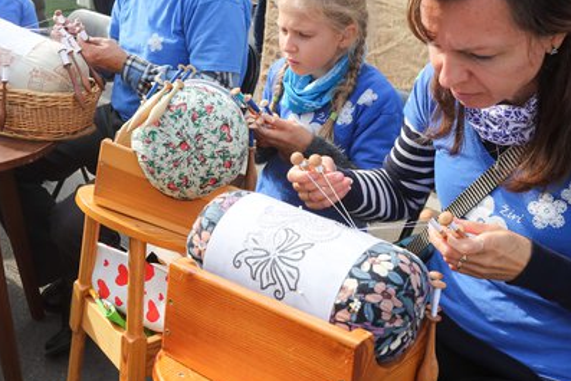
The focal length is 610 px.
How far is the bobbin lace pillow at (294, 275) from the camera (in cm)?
96.2
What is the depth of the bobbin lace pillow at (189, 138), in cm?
134.1
